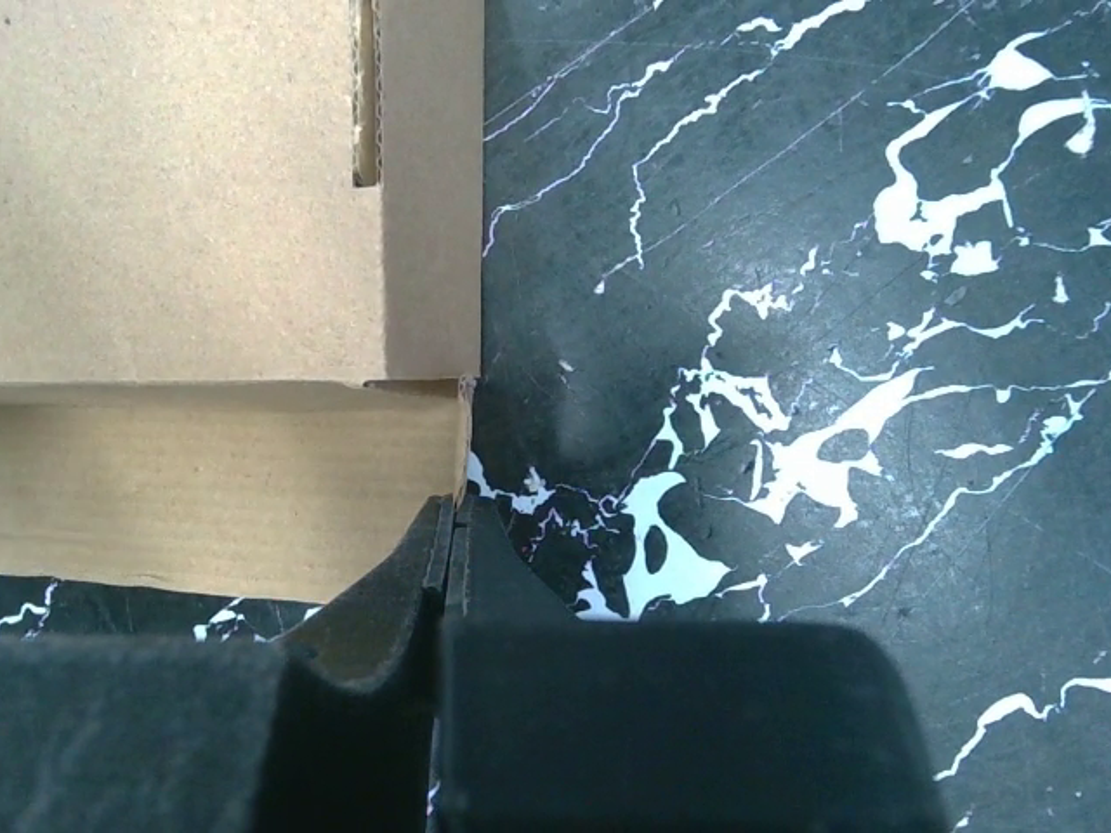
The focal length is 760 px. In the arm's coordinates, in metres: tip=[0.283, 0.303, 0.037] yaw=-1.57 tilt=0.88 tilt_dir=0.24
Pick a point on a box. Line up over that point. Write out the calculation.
Box: pixel (118, 207)
Spot straight below the gripper: (480, 502)
Error right in the image ≈ -0.048 m
Error up in the image ≈ 0.055 m
Image right, in the arm's axes = (cos(yaw), sin(yaw)) = (cos(-1.57), sin(-1.57)) = (0.001, -1.000)
Image up, in the arm's axes = (-sin(yaw), cos(yaw)) = (1.000, 0.001)
Move = error right * image right + error up * image up = -0.048 * (0.001, -1.000) + 0.055 * (1.000, 0.001) = (0.055, 0.048) m
Target = tip + move = (0.283, 0.303) + (0.055, 0.048) = (0.338, 0.351) m
Distance to move = sqrt(0.055^2 + 0.048^2) = 0.073 m
Already lined up (within 0.02 m)? 0.073 >= 0.02, so no
